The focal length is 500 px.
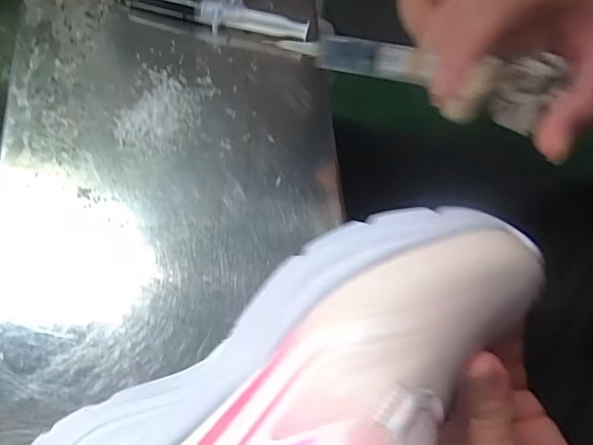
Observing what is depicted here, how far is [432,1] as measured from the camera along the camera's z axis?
25.8 cm

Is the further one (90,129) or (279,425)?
(90,129)

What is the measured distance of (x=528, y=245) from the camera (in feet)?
0.739

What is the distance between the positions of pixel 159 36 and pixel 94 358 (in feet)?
0.818

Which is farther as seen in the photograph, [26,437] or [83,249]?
[83,249]

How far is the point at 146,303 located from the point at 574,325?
24.2 cm

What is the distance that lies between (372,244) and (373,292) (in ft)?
0.070

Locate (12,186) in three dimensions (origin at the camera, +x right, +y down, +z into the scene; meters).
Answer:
(-0.195, -0.025, 0.318)

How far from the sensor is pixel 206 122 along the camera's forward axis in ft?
1.146

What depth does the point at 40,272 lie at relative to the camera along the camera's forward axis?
0.302 meters

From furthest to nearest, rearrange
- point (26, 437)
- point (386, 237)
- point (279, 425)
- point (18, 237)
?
1. point (18, 237)
2. point (26, 437)
3. point (386, 237)
4. point (279, 425)

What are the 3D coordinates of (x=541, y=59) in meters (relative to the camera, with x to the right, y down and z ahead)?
(0.107, -0.074, 0.240)

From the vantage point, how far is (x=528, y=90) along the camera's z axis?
0.797 feet

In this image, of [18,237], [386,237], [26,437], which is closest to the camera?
[386,237]

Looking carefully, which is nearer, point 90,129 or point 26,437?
point 26,437

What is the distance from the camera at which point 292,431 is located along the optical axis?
18.5 cm

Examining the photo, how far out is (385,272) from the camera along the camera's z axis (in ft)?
0.686

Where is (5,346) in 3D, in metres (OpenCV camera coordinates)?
(-0.174, 0.075, 0.281)

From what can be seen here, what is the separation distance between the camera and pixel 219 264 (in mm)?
319

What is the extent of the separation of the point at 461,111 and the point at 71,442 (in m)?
0.224

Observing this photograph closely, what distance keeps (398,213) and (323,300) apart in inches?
1.99

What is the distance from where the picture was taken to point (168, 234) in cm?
32.0
